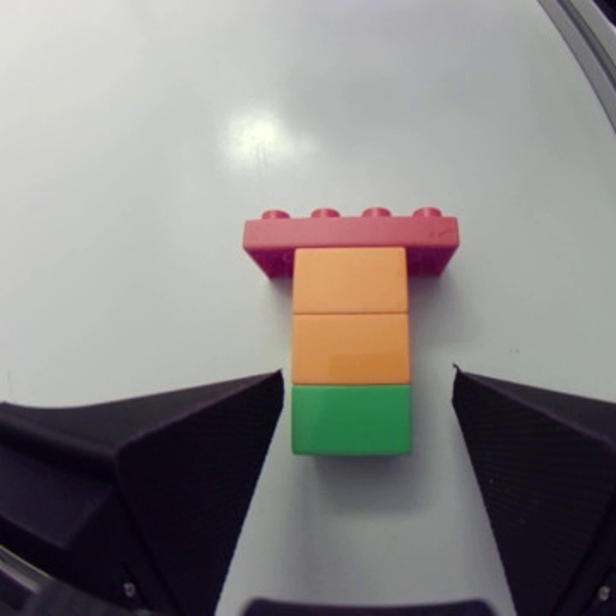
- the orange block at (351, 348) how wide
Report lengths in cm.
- 2.0 centimeters
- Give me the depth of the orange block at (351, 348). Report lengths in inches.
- 4.3 inches
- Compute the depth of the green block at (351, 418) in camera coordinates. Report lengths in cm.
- 10.4 centimeters
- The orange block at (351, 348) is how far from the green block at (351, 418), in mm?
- 20 millimeters
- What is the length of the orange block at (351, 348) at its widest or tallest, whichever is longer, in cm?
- 3.3 centimeters
